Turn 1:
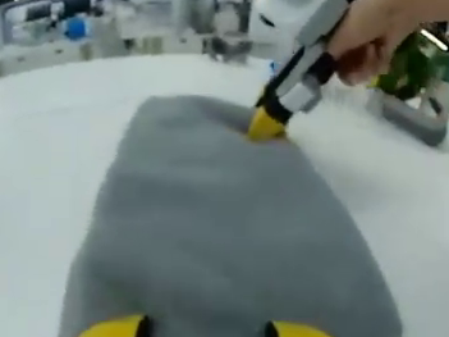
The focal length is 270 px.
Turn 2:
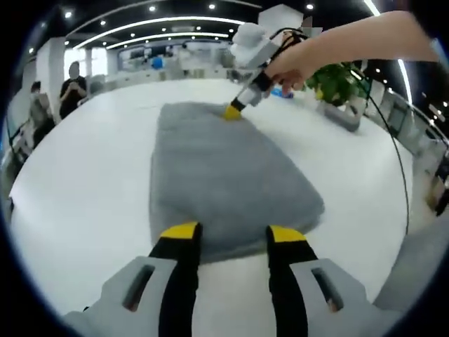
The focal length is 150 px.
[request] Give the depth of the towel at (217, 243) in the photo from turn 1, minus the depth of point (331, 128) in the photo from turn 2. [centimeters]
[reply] -25.5
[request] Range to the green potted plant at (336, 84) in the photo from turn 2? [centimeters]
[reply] 39.4
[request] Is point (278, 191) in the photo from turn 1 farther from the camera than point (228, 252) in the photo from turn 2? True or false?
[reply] true
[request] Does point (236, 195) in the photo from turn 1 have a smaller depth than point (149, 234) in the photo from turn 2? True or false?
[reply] false
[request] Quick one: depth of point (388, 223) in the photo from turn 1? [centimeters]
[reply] 21.3
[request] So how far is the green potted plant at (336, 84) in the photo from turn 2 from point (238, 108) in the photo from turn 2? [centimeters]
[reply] 44.4
